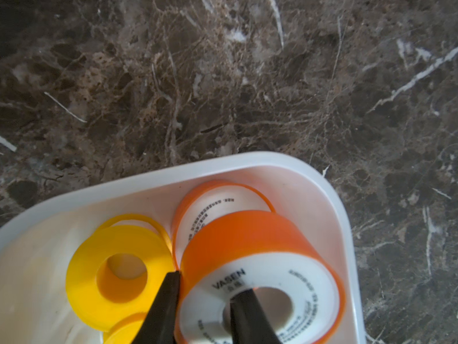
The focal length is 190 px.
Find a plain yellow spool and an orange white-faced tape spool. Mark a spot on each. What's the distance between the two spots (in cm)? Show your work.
Plain yellow spool: pixel (106, 299), depth ≈ 10.8 cm
Orange white-faced tape spool: pixel (251, 250), depth ≈ 6.8 cm
Difference across the image ≈ 8.3 cm
Depth difference = 10.8 - 6.8 = 4.0 cm
Straight-line distance = √(difference across the image² + depth difference²) = √(8.3² + 4.0²) = 9.2 cm
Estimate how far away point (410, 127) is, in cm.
18.7
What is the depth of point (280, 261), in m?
0.068
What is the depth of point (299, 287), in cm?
7.4
